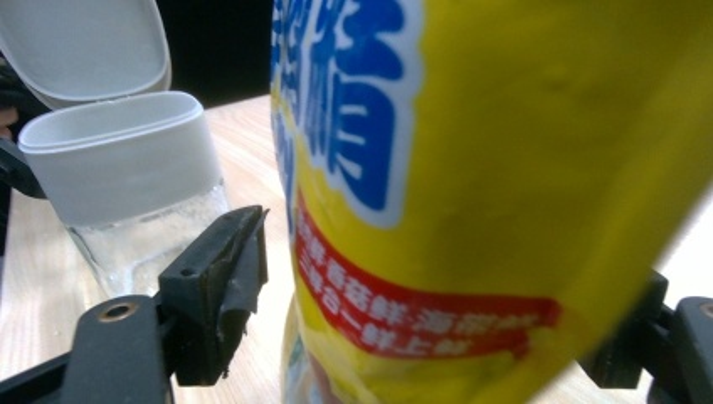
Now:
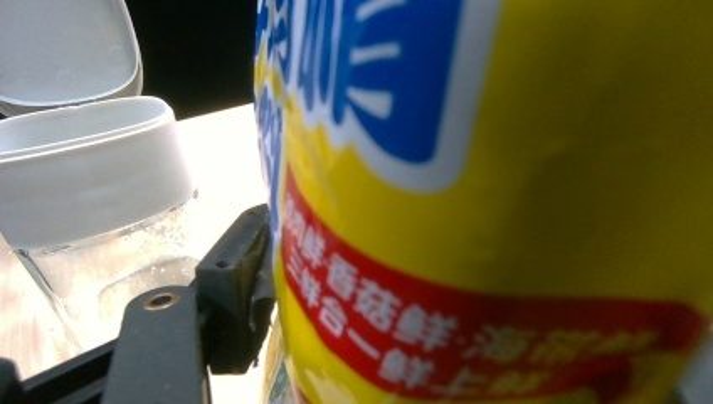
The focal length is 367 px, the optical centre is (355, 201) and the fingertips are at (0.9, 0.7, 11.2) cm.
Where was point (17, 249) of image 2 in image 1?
[68, 227]
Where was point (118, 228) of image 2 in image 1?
[155, 210]
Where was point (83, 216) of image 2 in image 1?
[123, 200]
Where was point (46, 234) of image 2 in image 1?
[92, 215]
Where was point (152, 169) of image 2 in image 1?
[184, 159]
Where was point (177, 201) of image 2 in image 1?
[205, 187]
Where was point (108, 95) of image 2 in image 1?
[140, 90]
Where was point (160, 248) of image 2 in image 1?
[191, 229]
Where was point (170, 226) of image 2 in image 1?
[200, 209]
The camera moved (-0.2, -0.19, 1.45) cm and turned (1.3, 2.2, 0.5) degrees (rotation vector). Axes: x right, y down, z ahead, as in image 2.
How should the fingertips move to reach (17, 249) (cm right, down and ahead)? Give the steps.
In image 1: (68, 227)
Lens distortion: small
Corrected for the turn = (68, 227) rotated by (-1.3, -2.2, -0.5) degrees = (44, 239)
Disparity in x = 44 - 17 = 27 px
Pixels from centre = 44 - 355 = -311 px
Depth = (focal length · move right - pixels from centre · move ahead) / disparity = (367 · (-0.2) - (-311) · 1.45) / 27 = (-73.4 - (-450.95)) / 27 = 377.55 / 27 = 14.0 cm
Right of the camera = (x - centre x) · depth / focal length = (17 - 355) · 14.0 / 367 = -12.9 cm
Down from the camera = (y - centre y) · depth / focal length = (249 - 201) · 14.0 / 367 = 1.8 cm
From the fingertips = (right, down, depth) - fingertips = (-12.9, 1.8, 14.0) - (0.9, 0.7, 11.2) = (-13.8, 1.1, 2.8) cm
Between the fingers? no
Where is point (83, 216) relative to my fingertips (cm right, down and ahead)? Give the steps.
In image 1: (123, 200)
Lens distortion: small
Corrected for the turn = (123, 200) rotated by (-1.3, -2.2, -0.5) degrees = (103, 211)
Disparity in x = 103 - 83 = 20 px
Pixels from centre = 103 - 355 = -252 px
Depth = (focal length · move right - pixels from centre · move ahead) / disparity = (367 · (-0.2) - (-252) · 1.45) / 20 = (-73.4 - (-365.4)) / 20 = 292 / 20 = 14.6 cm
Right of the camera ≈ -11.0 cm
Down from the camera ≈ 0.6 cm
From the fingertips = (right, down, depth) - fingertips = (-11.0, 0.6, 14.6) - (0.9, 0.7, 11.2) = (-11.9, -0.1, 3.4) cm
Between the fingers? no
